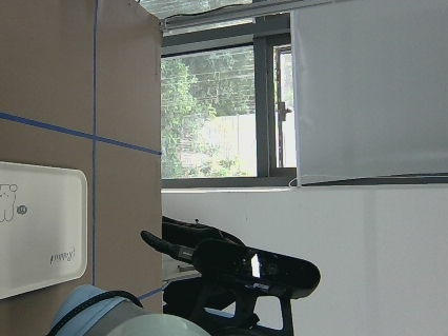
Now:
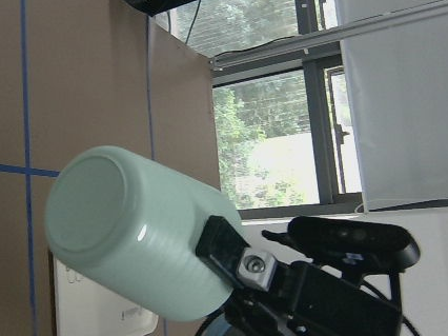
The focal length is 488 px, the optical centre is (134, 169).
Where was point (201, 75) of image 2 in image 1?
[150, 35]
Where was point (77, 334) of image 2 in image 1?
[3, 271]
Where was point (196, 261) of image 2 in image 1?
moved
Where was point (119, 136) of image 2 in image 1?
[60, 84]
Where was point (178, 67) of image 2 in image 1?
[127, 24]
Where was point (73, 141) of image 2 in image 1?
[11, 82]
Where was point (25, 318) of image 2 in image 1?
out of view
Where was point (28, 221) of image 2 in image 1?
out of view
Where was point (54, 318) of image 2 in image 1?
out of view
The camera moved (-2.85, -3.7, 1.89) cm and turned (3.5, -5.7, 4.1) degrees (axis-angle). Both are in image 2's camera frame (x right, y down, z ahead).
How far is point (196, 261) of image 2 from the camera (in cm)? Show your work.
Match in image 1: it moved, so can't triangulate
Estimated depth ~ 29.0 cm
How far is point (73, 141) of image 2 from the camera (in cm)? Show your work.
Match in image 1: (11, 82)
Lens distortion: small
Corrected for the turn = (11, 82) rotated by (-3.5, 5.7, -4.1) degrees = (58, 121)
Parallax in y = 121 - 141 = -20 px
Pixels from centre = 121 - 169 = -48 px
Depth = (focal length * move down - pixels from centre * move ahead) / parallax = (488 * (-3.7) - (-48) * 1.89) / (-20) = (-1805.6 - (-90.72)) / (-20) = -1714.88 / (-20) = 85.7 cm
